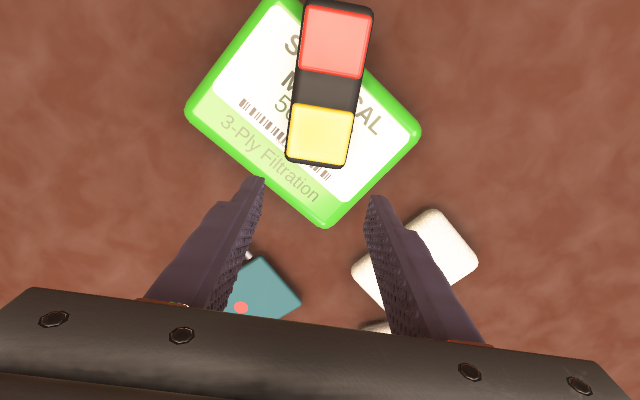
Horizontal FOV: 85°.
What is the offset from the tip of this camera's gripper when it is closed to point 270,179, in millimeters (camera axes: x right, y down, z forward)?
(-43, -22, 116)

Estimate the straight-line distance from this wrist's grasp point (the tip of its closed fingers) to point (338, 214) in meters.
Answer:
0.13

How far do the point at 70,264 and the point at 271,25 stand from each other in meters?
0.35

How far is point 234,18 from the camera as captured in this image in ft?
1.02

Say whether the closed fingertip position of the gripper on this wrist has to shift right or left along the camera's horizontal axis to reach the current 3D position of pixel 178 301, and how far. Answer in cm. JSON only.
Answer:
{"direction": "left", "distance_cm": 3.4}

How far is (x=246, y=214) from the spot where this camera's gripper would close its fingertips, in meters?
0.07

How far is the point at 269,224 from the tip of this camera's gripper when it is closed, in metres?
0.18

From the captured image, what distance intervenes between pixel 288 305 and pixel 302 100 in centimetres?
23.7

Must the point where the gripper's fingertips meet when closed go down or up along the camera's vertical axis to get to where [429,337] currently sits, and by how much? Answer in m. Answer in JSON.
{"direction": "down", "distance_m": 0.036}

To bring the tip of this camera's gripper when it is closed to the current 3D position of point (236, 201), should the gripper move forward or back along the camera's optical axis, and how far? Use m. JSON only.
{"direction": "back", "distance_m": 0.048}

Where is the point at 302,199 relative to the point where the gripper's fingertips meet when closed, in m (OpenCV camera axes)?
(-0.014, -0.003, 0.122)

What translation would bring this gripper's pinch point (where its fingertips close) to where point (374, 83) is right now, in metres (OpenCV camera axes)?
(0.049, -0.102, 0.090)

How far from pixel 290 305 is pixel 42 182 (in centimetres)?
29.4

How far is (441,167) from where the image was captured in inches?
14.23

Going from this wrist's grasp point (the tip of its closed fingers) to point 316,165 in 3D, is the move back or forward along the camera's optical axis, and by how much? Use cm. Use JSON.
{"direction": "forward", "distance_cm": 9.5}

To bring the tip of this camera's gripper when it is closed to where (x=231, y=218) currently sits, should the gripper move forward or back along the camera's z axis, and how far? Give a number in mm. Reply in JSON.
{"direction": "back", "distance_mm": 66}

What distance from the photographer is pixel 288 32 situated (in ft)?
0.92

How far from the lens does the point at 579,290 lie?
417mm

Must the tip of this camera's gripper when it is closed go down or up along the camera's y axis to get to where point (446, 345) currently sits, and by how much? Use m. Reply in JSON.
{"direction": "down", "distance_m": 0.030}

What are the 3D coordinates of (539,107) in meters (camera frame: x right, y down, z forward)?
(0.215, -0.090, 0.341)
